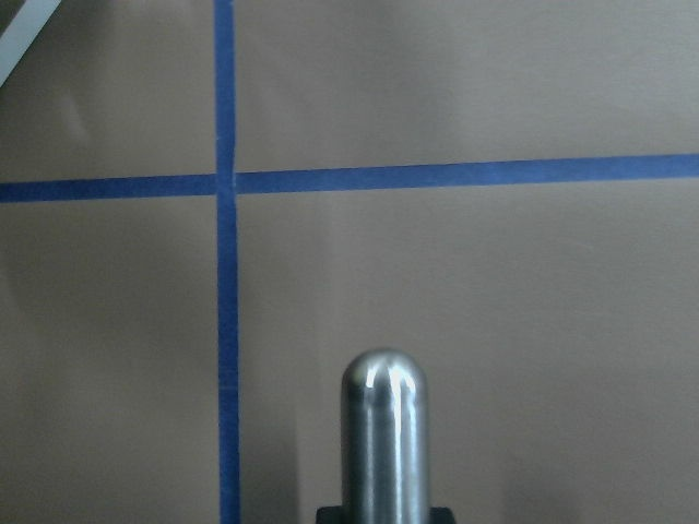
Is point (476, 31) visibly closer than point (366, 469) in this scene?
No

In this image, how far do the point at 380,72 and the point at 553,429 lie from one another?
0.552 ft

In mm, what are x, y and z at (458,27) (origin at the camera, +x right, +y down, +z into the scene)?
(47, -103, 220)

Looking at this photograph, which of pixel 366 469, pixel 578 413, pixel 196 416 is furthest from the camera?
pixel 196 416

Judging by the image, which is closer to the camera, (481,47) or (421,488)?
(421,488)

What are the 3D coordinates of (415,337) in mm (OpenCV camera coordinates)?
(28, 31, 217)

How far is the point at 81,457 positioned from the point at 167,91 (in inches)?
7.03

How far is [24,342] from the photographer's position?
0.246 metres

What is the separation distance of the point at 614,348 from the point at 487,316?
52mm

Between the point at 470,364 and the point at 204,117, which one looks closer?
the point at 470,364

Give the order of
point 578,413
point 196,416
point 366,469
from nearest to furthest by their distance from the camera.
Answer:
1. point 366,469
2. point 578,413
3. point 196,416

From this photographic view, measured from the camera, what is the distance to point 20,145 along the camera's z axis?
0.250m

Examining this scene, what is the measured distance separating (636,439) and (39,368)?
0.883ft

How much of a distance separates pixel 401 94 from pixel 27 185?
18.6 cm

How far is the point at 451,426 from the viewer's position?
0.213 m

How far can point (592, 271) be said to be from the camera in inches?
8.21

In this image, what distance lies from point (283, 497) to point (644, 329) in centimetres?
16.9

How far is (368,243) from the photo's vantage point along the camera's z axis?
0.731ft

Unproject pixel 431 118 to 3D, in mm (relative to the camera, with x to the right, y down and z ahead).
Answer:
(35, -64, 220)

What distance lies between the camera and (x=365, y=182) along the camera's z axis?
0.224 metres

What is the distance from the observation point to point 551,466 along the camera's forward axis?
0.207 metres

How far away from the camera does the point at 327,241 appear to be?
0.741ft

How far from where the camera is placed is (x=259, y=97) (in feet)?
0.762
